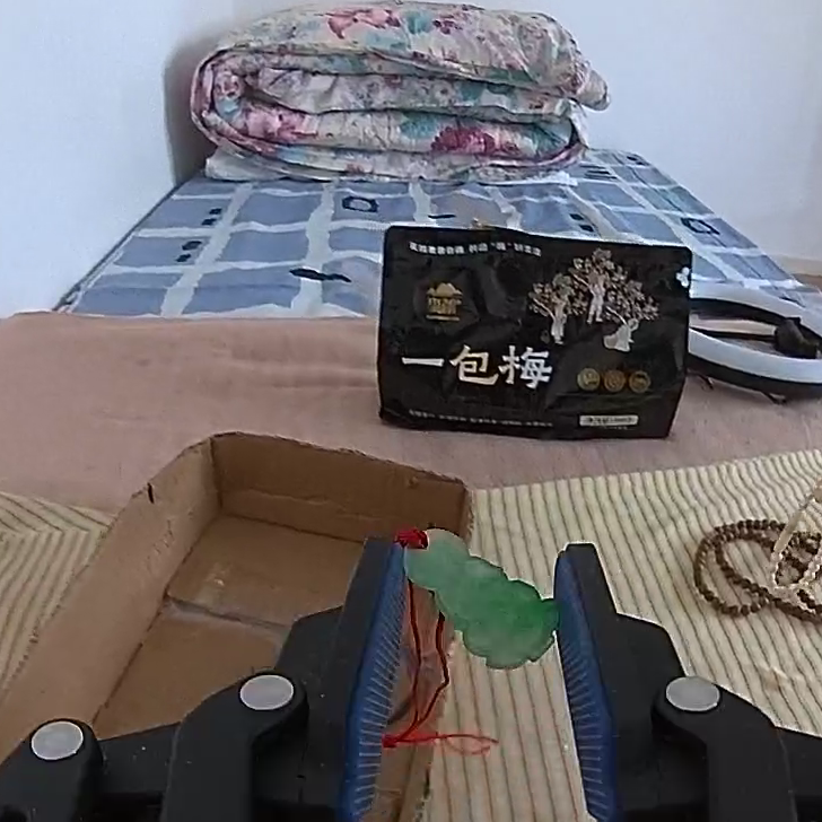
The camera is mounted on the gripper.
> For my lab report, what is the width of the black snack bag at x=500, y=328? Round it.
approximately 15 centimeters
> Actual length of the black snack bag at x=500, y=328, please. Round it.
approximately 23 centimeters
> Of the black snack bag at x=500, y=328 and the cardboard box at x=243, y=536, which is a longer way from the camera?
the black snack bag
